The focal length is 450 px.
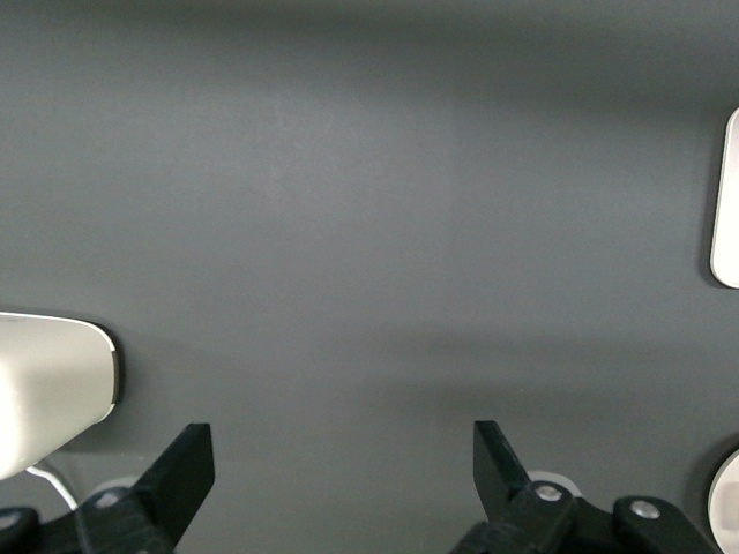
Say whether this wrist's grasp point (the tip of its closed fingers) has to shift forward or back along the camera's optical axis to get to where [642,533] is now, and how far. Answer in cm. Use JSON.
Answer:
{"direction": "back", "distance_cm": 7.4}

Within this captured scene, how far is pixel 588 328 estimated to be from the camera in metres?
0.549

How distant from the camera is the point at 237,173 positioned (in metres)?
0.534

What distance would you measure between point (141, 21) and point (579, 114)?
1.705 feet

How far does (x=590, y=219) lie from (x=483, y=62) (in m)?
0.223

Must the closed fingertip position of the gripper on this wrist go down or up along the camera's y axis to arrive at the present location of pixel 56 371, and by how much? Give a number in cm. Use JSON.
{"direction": "down", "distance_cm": 3.0}

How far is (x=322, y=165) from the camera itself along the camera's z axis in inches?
20.89

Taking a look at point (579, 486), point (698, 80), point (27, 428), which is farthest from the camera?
point (579, 486)

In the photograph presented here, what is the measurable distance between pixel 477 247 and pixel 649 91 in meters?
0.265

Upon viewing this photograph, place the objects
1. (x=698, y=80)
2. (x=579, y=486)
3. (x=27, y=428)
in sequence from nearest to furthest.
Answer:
(x=27, y=428), (x=698, y=80), (x=579, y=486)

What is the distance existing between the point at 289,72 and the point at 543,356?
0.458 meters

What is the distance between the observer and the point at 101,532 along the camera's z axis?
0.095 meters

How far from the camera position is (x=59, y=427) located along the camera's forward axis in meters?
0.463

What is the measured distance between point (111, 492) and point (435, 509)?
1.814ft

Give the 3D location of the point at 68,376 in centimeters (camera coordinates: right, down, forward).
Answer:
(-32.5, 10.1, 47.3)

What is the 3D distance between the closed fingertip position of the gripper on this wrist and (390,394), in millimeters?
409

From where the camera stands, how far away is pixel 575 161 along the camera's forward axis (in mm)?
524

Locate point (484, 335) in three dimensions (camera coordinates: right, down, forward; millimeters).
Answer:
(137, 66, 552)

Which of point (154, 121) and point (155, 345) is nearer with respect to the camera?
point (154, 121)

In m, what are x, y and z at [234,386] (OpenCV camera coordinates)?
(-0.176, 0.132, 0.568)

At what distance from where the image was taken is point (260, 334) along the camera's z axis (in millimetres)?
558

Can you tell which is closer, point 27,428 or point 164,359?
point 27,428

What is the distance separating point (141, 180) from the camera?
21.14 inches

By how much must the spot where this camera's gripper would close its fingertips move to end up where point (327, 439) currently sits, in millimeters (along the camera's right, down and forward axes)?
(-48, 140, 410)

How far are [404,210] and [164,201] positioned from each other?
29.1 cm

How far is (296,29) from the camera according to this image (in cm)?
51.2

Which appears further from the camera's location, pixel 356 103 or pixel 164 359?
pixel 164 359
